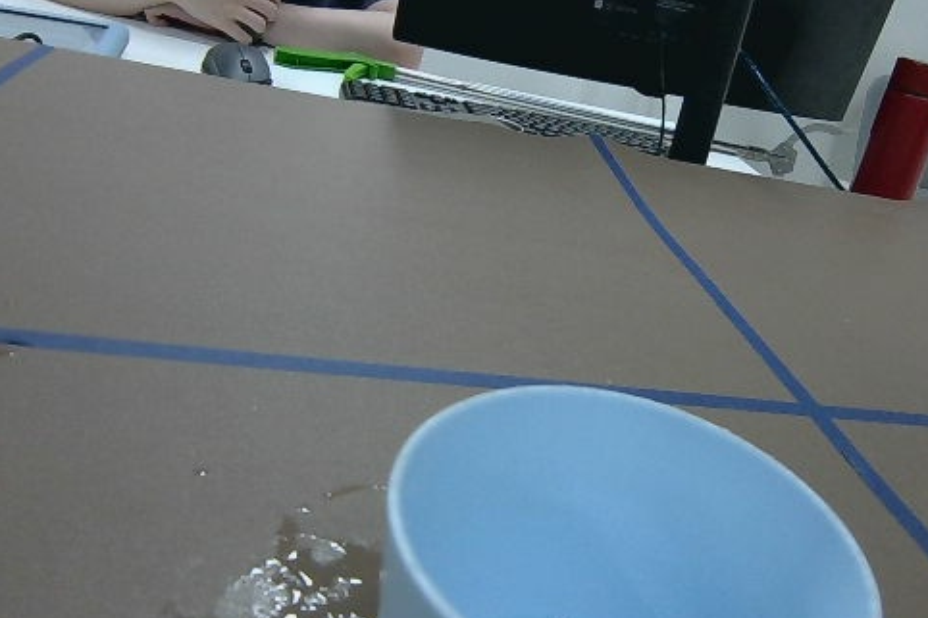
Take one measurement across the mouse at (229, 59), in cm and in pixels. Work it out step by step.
True size ≈ 7.2 cm
Opposite edges: (205, 55), (267, 66)
Size in the image = √((267 − 205)² + (66 − 55)²) = 63 px
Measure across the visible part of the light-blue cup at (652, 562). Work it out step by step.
True size ≈ 7.4 cm
Opposite edges: (386, 562), (865, 562)
Size in the image = 865 − 386 = 479 px
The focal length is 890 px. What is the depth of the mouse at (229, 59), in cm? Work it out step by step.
Distance = focal length × true size ÷ size in the image = 890 × 7.2 ÷ 63 = 101.7 cm
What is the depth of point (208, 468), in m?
0.255
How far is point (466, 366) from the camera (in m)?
0.346
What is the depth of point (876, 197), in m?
0.806
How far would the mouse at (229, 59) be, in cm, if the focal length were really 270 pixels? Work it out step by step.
Distance = focal length × true size ÷ size in the image = 270 × 7.2 ÷ 63 = 30.9 cm
